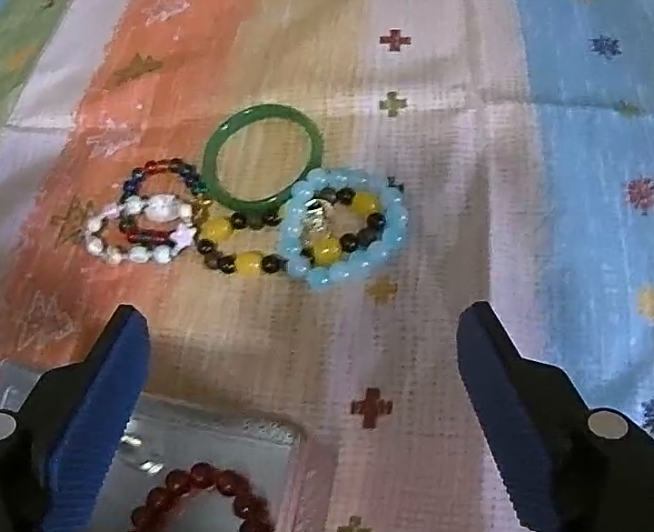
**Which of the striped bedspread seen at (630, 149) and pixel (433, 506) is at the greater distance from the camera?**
striped bedspread seen at (630, 149)

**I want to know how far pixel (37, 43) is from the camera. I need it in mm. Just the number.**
421

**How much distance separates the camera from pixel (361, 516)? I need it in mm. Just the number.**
225

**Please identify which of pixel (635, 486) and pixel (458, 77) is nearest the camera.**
pixel (635, 486)

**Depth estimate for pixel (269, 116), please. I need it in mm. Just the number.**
334

